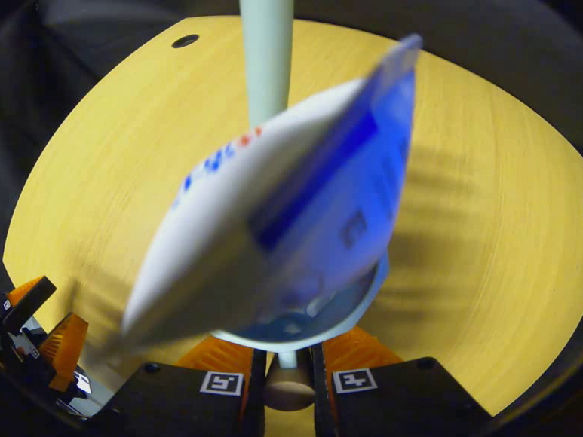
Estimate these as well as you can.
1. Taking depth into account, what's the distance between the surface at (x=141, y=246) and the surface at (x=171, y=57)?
Roughly 11.9 inches.
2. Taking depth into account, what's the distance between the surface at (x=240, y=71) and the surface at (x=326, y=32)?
Roughly 6.1 inches.
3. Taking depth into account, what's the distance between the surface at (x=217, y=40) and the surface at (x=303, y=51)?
Roughly 5.5 inches.
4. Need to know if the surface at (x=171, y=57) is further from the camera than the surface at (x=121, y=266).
Yes.
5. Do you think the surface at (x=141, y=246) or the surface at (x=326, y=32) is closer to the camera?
The surface at (x=141, y=246).
